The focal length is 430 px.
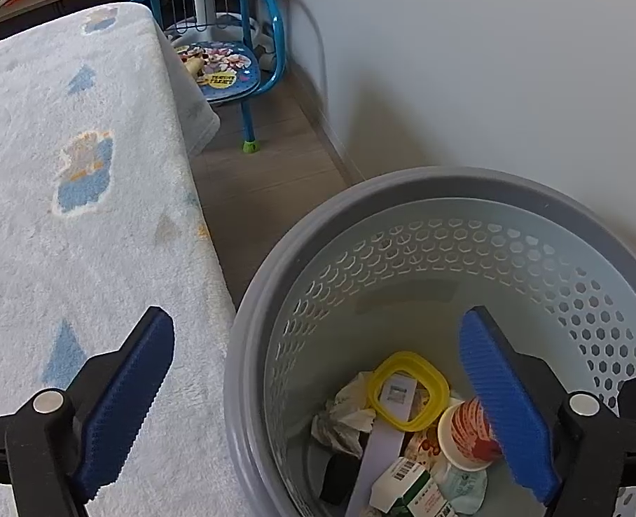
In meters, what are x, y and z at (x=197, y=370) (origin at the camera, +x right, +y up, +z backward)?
(-0.060, -0.057, -0.205)

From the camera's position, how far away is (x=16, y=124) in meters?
0.32

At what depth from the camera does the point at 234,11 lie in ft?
3.28

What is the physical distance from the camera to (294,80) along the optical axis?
102.6cm

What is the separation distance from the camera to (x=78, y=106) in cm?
32.7

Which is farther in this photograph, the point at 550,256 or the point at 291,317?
the point at 550,256

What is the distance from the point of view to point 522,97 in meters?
0.36

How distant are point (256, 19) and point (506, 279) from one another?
3.453 feet

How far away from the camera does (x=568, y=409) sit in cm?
7.2

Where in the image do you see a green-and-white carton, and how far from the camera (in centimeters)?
(420, 504), 30.5 centimeters

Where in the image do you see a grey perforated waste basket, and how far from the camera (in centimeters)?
[455, 189], 25.7 centimeters

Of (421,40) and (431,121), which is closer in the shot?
(421,40)

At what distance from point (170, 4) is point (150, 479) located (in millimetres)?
1145

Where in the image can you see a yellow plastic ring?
[406, 389]

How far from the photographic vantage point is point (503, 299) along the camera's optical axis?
316mm

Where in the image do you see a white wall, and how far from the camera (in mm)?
[595,14], 243 mm

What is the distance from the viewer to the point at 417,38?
0.49m

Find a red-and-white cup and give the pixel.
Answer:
(466, 434)

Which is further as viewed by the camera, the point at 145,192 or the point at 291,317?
the point at 145,192

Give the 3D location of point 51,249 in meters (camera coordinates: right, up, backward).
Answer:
(-0.172, 0.001, -0.241)

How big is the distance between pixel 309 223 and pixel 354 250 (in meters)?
0.05

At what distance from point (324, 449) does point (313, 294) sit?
8.07 inches
